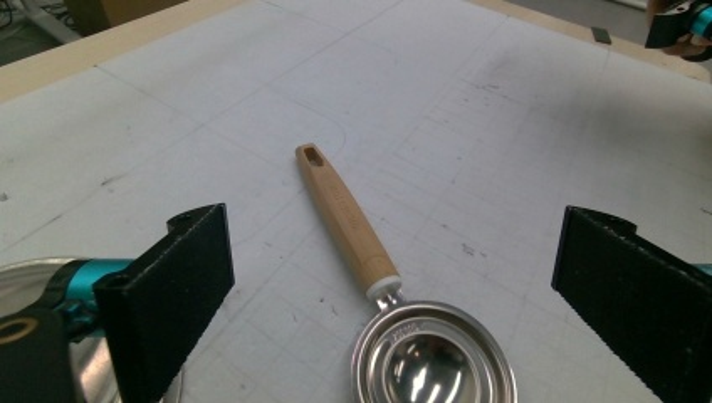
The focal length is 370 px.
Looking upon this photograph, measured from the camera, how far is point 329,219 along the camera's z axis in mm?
216

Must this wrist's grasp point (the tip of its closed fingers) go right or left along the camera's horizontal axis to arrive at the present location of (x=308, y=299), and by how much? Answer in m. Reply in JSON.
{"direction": "left", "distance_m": 0.035}

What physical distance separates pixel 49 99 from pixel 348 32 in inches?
10.89

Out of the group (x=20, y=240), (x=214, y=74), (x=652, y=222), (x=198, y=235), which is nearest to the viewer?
(x=198, y=235)

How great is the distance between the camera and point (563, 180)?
27.9cm

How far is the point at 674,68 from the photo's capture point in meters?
0.433

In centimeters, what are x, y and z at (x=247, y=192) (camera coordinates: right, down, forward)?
(-7.1, -0.6, 23.8)

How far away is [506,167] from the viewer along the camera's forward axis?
0.925ft

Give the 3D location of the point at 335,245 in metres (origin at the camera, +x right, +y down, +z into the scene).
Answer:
(-0.013, 0.027, 0.219)

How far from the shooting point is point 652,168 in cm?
30.1

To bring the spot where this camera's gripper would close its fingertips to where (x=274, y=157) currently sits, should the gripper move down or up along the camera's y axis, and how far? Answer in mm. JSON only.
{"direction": "up", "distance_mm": 39}

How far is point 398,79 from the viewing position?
346 mm

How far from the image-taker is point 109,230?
0.208 metres

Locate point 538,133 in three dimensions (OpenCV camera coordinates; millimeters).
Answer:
(157, -59, 314)

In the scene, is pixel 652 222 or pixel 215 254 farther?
pixel 652 222

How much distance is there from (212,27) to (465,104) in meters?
0.266

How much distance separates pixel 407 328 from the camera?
181 millimetres

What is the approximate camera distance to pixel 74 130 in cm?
25.7

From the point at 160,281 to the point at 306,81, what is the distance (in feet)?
0.951

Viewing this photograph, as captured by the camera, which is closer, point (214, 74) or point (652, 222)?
point (652, 222)

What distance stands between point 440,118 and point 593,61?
0.807 ft

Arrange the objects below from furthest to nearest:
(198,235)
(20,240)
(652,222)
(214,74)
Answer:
1. (214,74)
2. (652,222)
3. (20,240)
4. (198,235)

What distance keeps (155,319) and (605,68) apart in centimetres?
50.3

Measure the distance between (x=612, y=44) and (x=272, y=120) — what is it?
1.482 feet

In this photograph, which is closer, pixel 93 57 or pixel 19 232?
pixel 19 232

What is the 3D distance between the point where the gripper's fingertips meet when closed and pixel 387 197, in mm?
136

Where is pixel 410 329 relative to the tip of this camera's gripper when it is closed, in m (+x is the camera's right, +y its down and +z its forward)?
(0.017, 0.056, 0.067)
